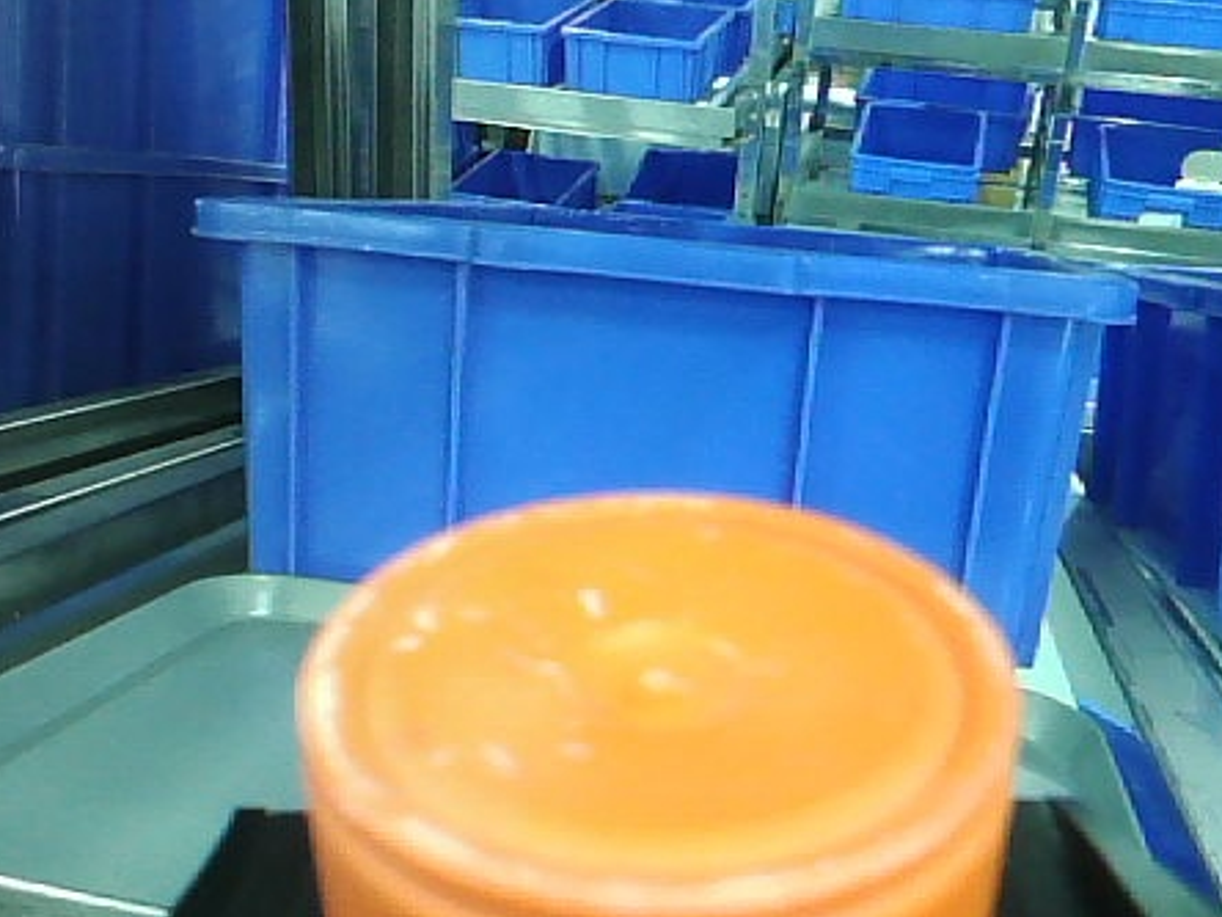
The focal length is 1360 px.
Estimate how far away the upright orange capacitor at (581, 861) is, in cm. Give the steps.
Actual span ≈ 4.0 cm
Opposite edges: (317, 861), (1003, 861)
Span in pixels = 1003 - 317 = 686 px
Distance = focal length · actual span / span in pixels = 1360 · 4.0 / 686 = 7.9 cm
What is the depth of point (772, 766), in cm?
7.7
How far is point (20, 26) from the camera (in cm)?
82.0
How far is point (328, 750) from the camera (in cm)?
8.0
